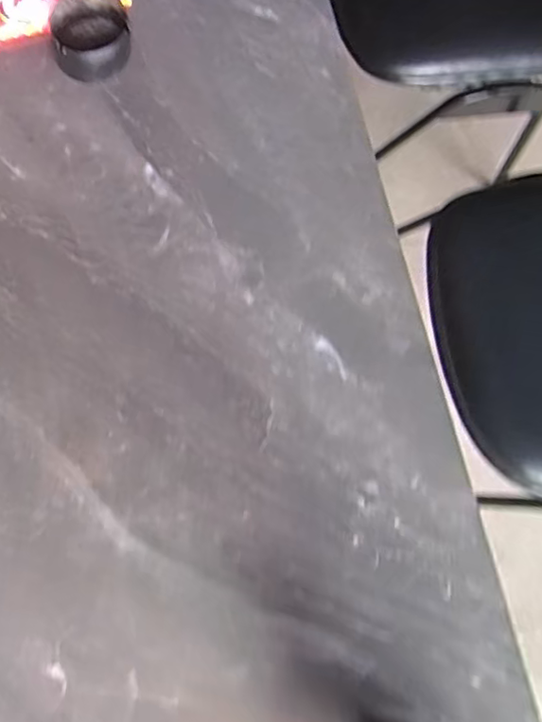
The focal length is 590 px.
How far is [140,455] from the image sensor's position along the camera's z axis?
0.502m

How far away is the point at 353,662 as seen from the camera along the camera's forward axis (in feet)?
1.704

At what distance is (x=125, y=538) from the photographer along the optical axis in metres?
0.492

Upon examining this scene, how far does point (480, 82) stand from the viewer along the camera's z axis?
0.977 m

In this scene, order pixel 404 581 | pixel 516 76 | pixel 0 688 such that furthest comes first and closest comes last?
pixel 516 76
pixel 404 581
pixel 0 688

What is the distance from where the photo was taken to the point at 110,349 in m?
0.505

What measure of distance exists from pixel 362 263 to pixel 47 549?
0.361 m

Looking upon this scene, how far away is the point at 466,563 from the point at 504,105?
0.802 meters

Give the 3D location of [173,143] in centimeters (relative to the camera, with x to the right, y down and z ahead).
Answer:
(-9.2, -21.0, 53.5)

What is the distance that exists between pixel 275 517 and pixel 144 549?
0.108 m

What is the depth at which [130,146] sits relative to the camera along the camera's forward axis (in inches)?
20.83

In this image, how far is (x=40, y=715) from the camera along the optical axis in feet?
1.531

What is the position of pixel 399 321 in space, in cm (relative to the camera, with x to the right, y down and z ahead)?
(10.6, -4.1, 55.8)

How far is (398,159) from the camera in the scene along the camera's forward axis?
1.430 metres

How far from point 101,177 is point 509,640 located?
0.497 m

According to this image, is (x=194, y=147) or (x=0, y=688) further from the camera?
(x=194, y=147)

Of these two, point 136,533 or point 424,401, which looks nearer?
point 136,533

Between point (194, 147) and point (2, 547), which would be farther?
point (194, 147)

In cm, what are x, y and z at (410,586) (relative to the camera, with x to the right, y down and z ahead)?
(9.7, 16.5, 53.3)

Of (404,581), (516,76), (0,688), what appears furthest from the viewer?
(516,76)

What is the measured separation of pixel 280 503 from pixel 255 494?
20 mm

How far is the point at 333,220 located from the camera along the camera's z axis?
55.3 centimetres

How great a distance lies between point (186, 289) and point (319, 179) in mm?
165
